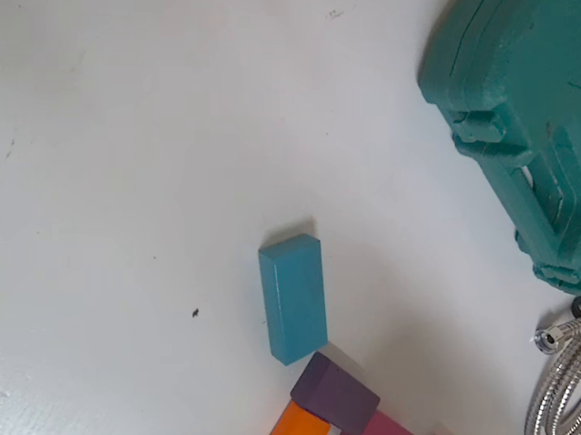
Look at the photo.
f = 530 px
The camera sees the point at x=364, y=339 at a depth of 32 centimeters.
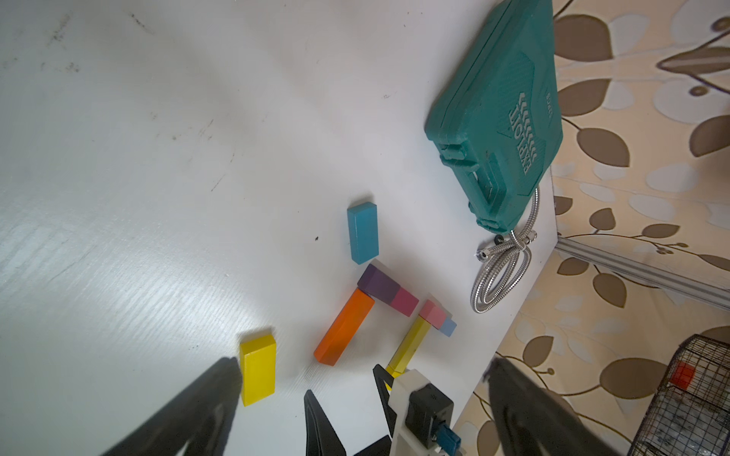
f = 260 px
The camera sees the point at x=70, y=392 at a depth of 17 centimeters.
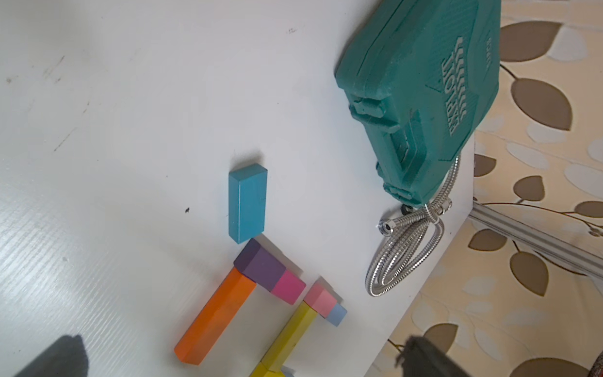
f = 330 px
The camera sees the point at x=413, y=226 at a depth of 55 centimeters.
